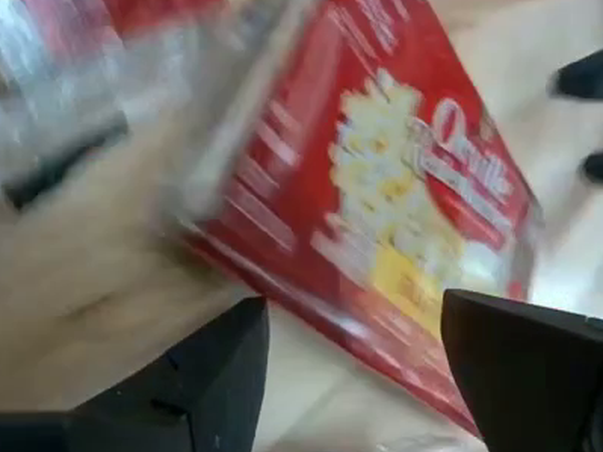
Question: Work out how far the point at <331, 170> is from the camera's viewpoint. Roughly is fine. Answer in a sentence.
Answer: From where the picture was taken, the point at <331, 170> is about 118 millimetres away.

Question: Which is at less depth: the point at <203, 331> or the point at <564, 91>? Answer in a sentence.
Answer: In the comparison between the point at <203, 331> and the point at <564, 91>, the closer to the camera is the point at <203, 331>.

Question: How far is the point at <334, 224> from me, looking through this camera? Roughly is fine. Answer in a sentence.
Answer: Measured from the camera, the point at <334, 224> is 119 millimetres away.

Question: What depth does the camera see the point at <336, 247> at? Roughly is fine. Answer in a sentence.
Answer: In camera coordinates, the point at <336, 247> has a depth of 120 millimetres.

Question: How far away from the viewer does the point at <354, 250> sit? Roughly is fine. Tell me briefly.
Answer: The point at <354, 250> sits 124 millimetres from the camera.

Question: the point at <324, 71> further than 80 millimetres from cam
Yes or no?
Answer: Yes

